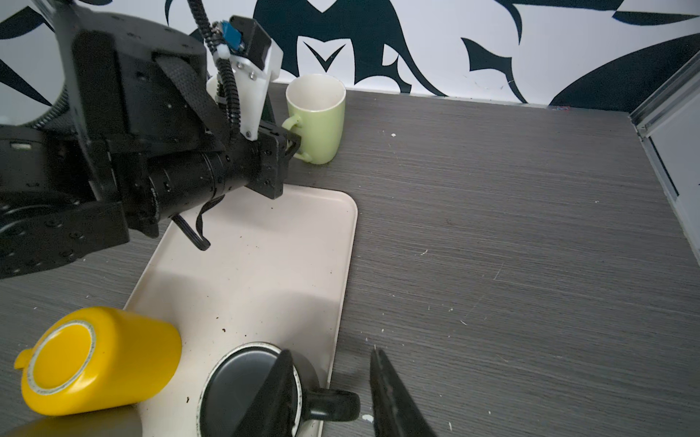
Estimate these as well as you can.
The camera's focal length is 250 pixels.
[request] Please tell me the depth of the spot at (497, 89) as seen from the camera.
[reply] about 474 mm
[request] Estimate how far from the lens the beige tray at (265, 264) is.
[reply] about 336 mm
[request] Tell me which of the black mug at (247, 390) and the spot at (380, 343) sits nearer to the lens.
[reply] the black mug at (247, 390)
